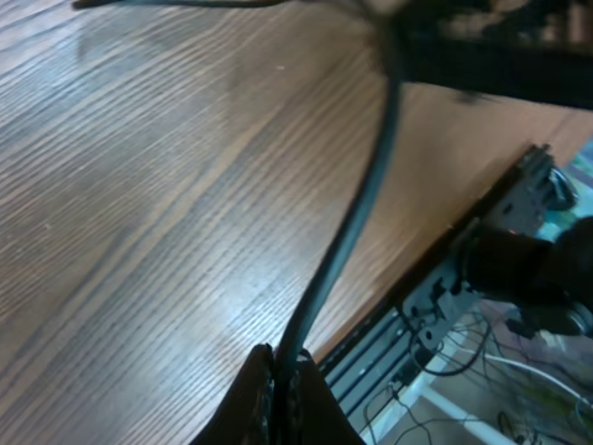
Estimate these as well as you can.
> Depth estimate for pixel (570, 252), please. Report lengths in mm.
about 292 millimeters
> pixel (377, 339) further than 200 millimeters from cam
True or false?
true
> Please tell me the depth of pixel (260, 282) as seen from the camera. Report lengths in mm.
about 327 millimeters
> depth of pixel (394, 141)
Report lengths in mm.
about 362 millimeters
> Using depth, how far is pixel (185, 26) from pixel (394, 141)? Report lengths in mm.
about 197 millimeters
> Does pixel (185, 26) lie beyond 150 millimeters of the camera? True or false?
true
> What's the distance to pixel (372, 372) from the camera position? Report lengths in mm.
about 375 millimeters
